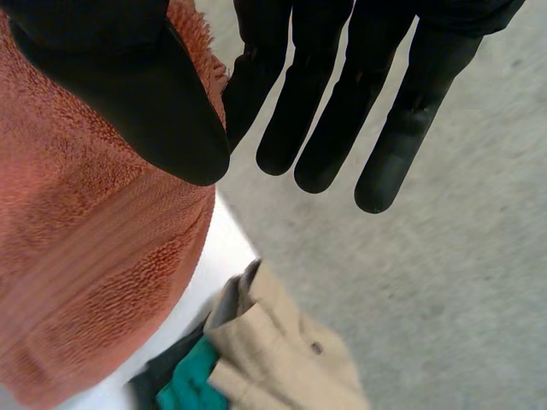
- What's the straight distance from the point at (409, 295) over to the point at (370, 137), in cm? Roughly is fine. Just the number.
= 33
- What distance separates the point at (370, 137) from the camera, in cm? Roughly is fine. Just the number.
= 64
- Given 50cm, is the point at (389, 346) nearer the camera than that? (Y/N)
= N.
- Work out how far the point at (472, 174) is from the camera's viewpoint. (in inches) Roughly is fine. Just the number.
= 24
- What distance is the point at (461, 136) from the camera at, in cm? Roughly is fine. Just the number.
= 60
